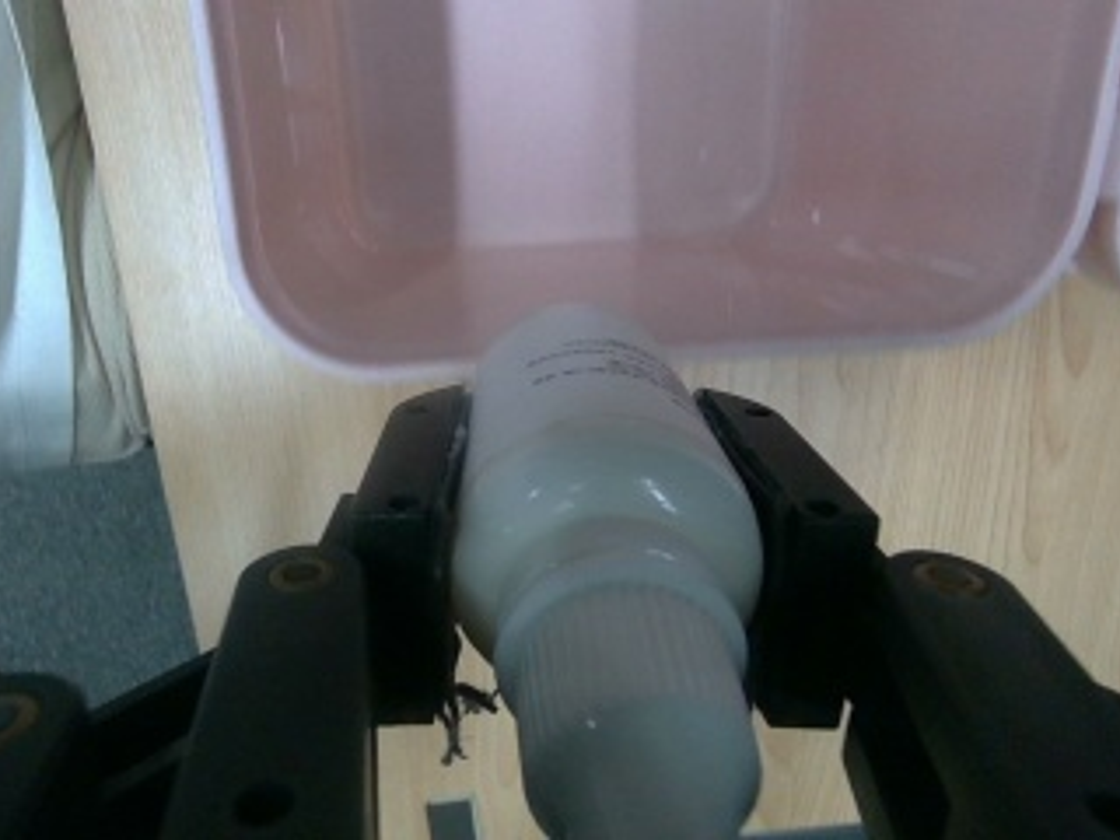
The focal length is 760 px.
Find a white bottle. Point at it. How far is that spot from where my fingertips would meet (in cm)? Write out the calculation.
Where the fingertips would meet: at (562, 463), depth ≈ 11.2 cm
White bottle: at (610, 540), depth ≈ 7.1 cm
Ahead = object depth - fingertip depth = 7.1 - 11.2 = -4.1 cm
Right of the fingertips ≈ 0.1 cm
Down from the fingertips ≈ 0.5 cm
Distance = √(ahead² + right² + down²) = √((-4.1)² + 0.1² + 0.5²) = 4.1 cm
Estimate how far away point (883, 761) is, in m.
0.07
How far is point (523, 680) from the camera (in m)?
0.07
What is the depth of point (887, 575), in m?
0.07
